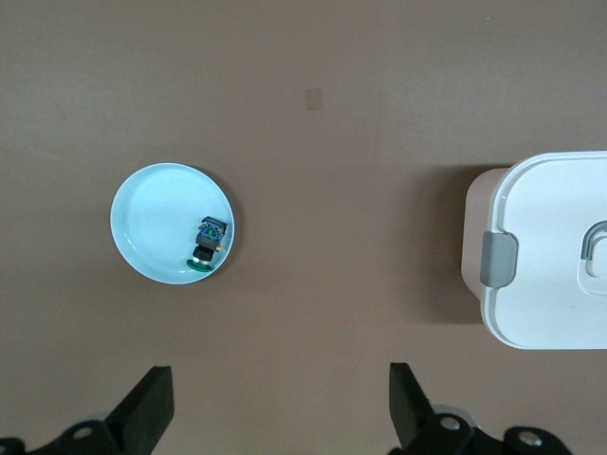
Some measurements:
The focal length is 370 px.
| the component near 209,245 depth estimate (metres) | 0.54 |
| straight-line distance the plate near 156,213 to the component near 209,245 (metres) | 0.10 |
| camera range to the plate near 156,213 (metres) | 0.56 |
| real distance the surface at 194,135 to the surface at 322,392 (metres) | 0.47 |
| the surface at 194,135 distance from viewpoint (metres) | 0.54 |
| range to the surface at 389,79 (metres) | 0.52 |
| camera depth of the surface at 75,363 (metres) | 0.61 |
